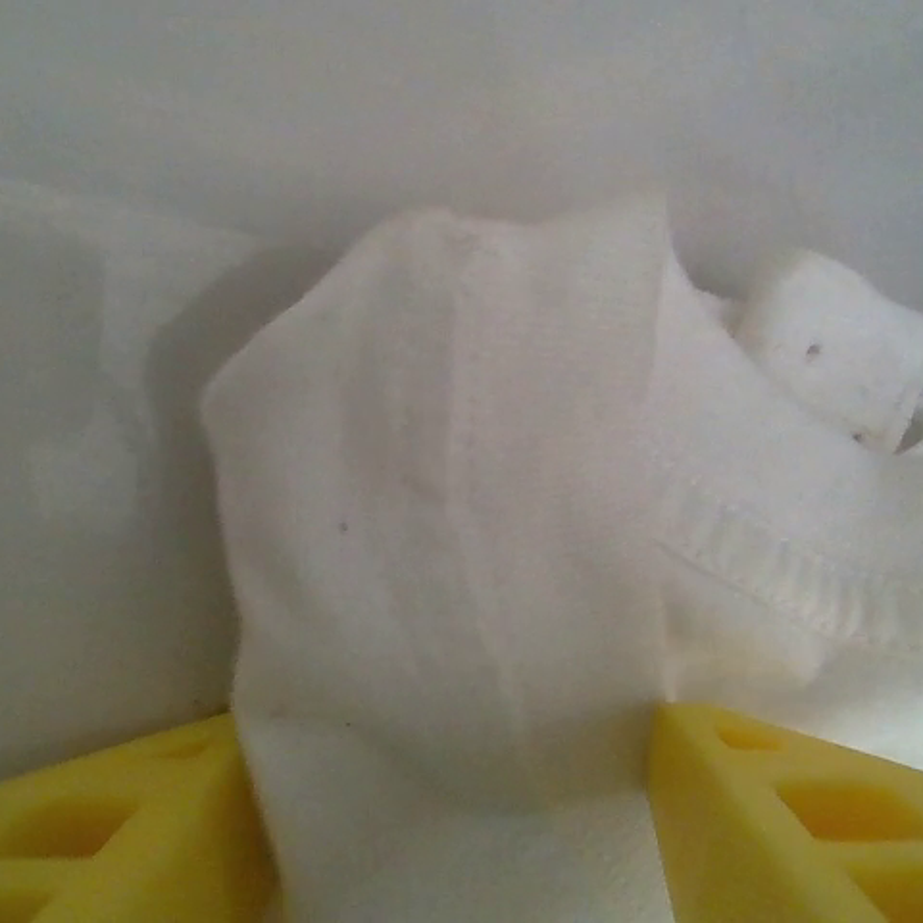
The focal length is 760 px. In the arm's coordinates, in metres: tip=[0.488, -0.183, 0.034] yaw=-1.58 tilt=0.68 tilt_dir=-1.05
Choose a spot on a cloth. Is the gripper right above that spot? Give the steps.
Cloth: at (529, 510)
Spot straight below the gripper: (463, 741)
Error right in the image ≈ 0.002 m
Error up in the image ≈ 0.031 m
Image right, in the arm's axes = (cos(yaw), sin(yaw)) = (cos(-1.58), sin(-1.58)) = (-0.009, -1.000)
Image up, in the arm's axes = (-sin(yaw), cos(yaw)) = (1.000, -0.009)
Move = error right × image right + error up × image up = 0.002 × (-0.009, -1.000) + 0.031 × (1.000, -0.009) = (0.031, -0.002) m
Goal = tip + move = (0.488, -0.183) + (0.031, -0.002) = (0.519, -0.185) m
Length of the move = √(0.031² + (-0.002)²) = 0.031 m
Lined up (within 0.02 m)? 0.031 ≥ 0.02, so no
